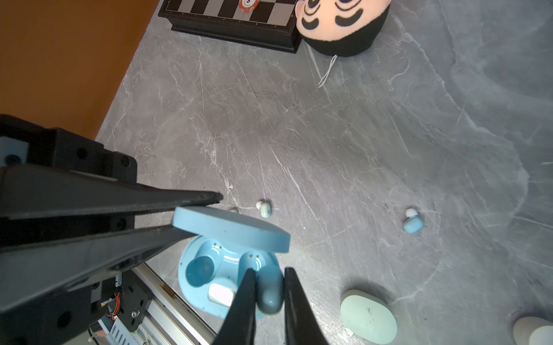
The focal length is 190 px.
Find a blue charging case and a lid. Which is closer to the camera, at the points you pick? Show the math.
Blue charging case: at (217, 271), depth ≈ 10.9 cm
Lid: at (229, 226), depth ≈ 8.0 cm
Depths: 8.0 < 10.9
Closer: lid
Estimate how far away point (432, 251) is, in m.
0.231
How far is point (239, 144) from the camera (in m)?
0.340
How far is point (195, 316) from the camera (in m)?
0.326
